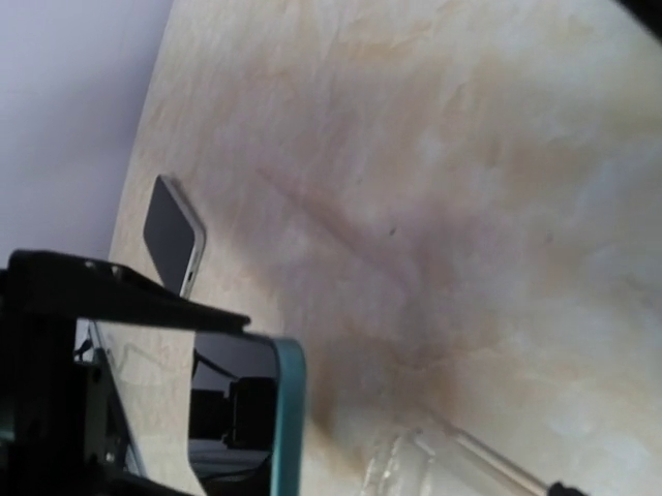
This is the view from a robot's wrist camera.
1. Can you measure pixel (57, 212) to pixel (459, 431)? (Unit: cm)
68.1 centimetres.
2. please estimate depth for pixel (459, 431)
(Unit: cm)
17.2 centimetres.
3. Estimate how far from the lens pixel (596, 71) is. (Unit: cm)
14.7 centimetres.
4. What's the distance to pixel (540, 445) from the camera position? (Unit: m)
0.146 metres.
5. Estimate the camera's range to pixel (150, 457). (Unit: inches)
17.5 inches.
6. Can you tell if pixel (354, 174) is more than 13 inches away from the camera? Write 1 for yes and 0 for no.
0
